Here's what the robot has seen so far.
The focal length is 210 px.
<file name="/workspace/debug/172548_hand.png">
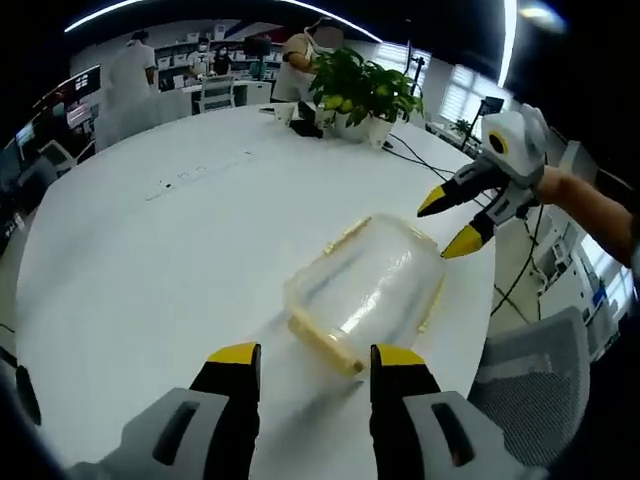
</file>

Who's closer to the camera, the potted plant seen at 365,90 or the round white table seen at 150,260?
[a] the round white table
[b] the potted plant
[a]
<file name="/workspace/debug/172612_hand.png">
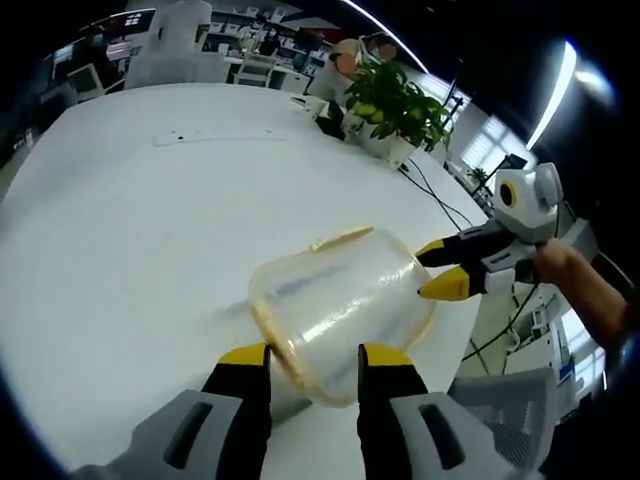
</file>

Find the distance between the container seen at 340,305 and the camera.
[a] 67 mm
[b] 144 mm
[b]
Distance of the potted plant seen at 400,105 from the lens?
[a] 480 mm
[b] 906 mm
[a]
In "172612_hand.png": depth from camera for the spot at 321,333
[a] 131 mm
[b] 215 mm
[a]
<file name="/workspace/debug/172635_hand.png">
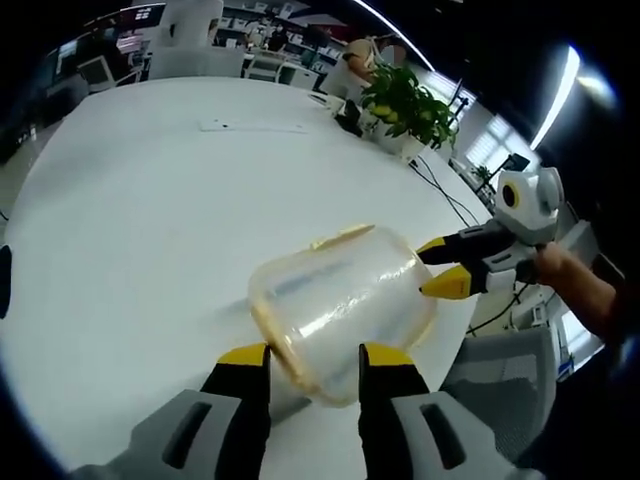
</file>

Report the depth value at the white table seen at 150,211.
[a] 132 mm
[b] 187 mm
[b]
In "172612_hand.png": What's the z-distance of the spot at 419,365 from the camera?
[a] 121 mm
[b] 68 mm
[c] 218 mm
[c]
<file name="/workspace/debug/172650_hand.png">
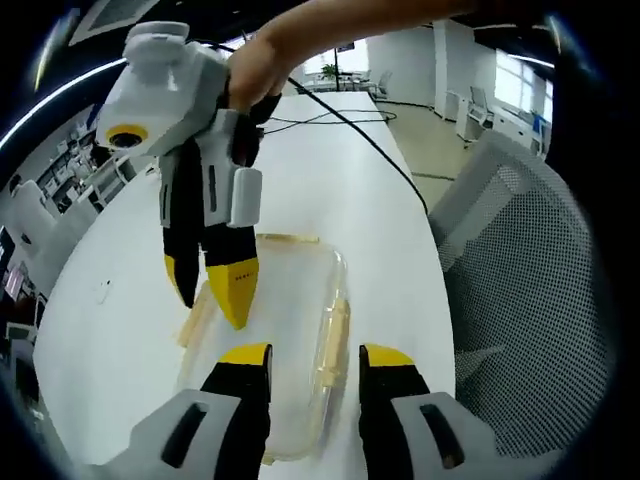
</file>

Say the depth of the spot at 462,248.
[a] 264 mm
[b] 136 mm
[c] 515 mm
[a]
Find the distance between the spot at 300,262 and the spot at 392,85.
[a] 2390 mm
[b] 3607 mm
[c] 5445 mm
[c]
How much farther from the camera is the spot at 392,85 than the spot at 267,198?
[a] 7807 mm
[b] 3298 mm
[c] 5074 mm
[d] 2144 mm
[b]
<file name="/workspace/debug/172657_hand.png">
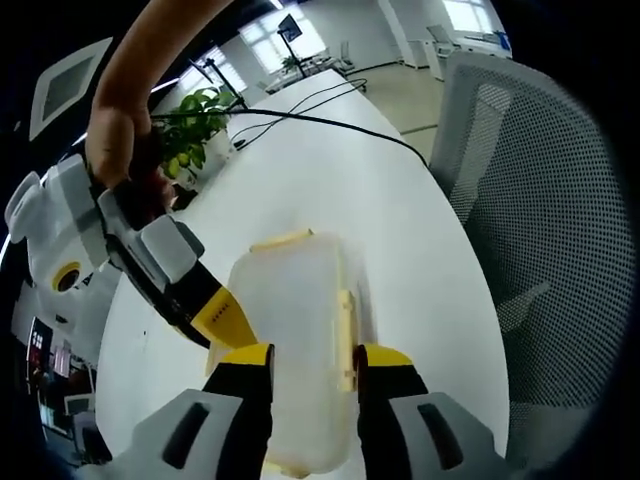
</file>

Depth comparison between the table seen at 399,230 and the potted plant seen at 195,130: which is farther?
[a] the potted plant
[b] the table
[a]
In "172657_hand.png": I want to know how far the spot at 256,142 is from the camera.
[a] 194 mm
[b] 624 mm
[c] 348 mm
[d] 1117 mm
[b]
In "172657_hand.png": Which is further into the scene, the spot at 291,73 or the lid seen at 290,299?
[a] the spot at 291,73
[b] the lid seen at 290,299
[a]
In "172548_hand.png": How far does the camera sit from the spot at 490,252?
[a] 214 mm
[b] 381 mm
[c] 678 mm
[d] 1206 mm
[b]
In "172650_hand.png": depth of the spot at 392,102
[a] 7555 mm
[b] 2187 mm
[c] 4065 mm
[c]
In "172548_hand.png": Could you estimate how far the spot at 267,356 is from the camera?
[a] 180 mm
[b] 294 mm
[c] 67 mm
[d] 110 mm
[a]
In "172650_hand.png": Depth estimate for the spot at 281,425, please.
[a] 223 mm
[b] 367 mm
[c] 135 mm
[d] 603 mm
[c]
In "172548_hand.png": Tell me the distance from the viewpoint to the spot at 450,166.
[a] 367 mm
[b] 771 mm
[b]
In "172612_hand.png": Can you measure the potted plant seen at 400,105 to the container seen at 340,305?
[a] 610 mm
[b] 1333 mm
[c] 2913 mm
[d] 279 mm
[a]
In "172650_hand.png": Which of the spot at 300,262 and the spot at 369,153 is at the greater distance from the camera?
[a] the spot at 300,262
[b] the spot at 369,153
[b]
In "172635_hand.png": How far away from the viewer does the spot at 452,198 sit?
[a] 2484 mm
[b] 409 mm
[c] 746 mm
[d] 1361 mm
[c]
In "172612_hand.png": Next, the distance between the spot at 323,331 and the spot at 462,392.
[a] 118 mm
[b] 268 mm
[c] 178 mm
[b]
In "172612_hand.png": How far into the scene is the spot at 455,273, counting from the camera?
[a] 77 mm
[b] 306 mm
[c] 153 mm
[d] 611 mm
[c]
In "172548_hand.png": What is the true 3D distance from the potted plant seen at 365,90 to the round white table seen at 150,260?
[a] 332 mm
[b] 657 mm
[b]
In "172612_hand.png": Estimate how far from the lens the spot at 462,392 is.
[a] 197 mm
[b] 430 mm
[a]
